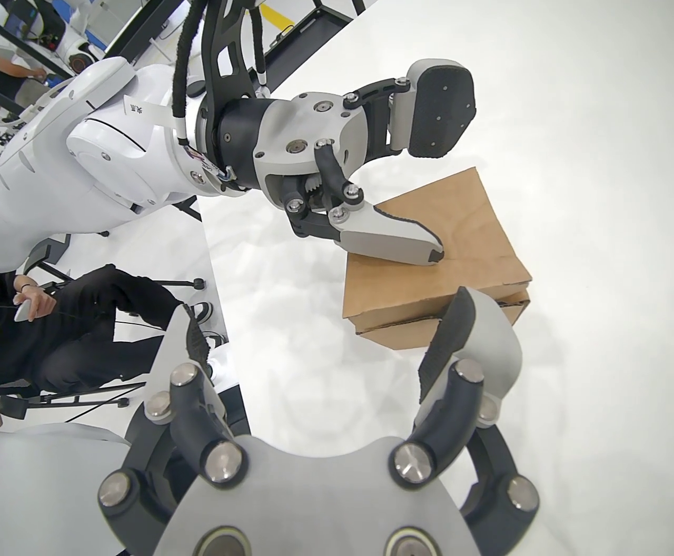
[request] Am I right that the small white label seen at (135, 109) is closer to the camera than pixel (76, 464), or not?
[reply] yes
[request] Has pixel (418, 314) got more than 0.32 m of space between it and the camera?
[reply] no
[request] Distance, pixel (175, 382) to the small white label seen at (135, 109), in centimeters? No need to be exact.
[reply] 19 cm
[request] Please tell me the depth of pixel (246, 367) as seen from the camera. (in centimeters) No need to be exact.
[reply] 28 cm
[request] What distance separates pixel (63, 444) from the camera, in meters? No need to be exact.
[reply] 0.29 m
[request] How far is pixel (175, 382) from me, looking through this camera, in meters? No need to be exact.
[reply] 0.08 m
